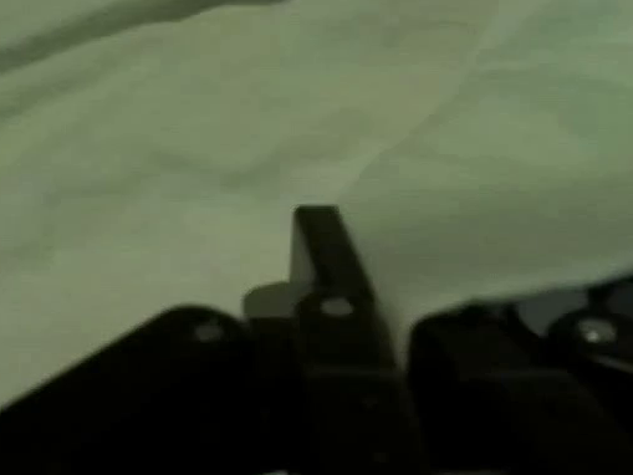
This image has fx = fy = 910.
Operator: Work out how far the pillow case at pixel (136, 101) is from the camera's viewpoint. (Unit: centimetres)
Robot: 35.5 cm
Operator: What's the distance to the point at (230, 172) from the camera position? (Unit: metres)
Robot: 0.335 m
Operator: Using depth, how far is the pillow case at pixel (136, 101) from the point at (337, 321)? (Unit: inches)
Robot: 9.8 in
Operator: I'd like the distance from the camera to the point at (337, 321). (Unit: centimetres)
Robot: 12.7 cm
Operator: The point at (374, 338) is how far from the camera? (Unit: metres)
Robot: 0.124 m
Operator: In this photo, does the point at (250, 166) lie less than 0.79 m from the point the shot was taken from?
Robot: yes
